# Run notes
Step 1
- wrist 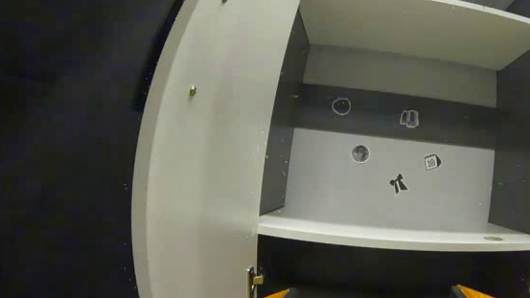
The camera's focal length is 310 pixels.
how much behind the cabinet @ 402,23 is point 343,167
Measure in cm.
Depth difference is 15.4 centimeters.
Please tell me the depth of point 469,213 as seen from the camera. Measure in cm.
Point 469,213 sits about 58.3 centimeters away.
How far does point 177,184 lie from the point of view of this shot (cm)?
It's about 21.7 centimeters away.
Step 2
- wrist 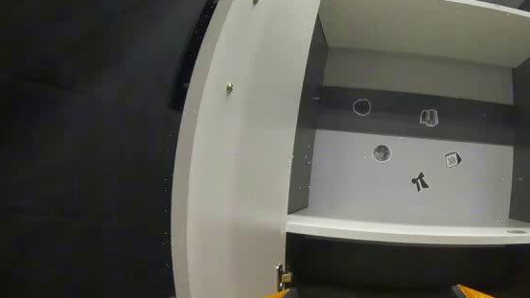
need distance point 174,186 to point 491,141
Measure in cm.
It's about 68.2 centimeters.
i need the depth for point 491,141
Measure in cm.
It's 57.0 centimeters away.
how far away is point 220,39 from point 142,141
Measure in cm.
Roughly 87.4 centimeters.
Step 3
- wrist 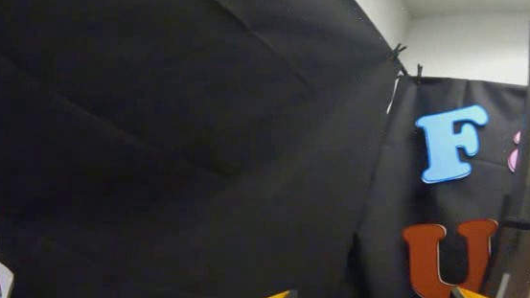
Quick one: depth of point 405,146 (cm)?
Point 405,146 sits about 114.9 centimeters away.
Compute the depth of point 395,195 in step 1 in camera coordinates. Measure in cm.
63.2 centimeters from the camera.
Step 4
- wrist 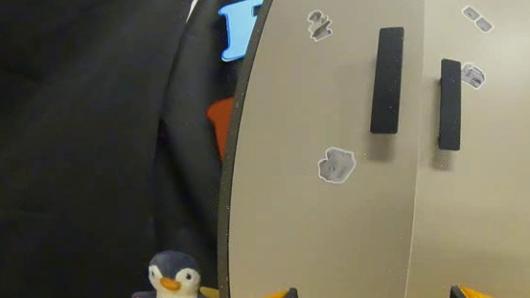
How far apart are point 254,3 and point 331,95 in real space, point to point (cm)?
Roughly 108.9 centimeters.
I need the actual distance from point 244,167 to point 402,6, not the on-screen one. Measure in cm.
My estimate is 32.6 centimeters.
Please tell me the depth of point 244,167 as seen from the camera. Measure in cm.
I'd estimate 43.2 centimeters.
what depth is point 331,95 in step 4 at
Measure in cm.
The camera is 37.6 centimeters from point 331,95 in step 4.
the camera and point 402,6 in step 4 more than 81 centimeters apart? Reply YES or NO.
NO
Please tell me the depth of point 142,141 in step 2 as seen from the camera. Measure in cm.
It's roughly 98.5 centimeters from the lens.
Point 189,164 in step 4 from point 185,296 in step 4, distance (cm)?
Estimated: 72.5 centimeters.
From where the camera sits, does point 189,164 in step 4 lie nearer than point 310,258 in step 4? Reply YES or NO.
NO
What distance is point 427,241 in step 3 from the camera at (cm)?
91.7 centimeters or so.
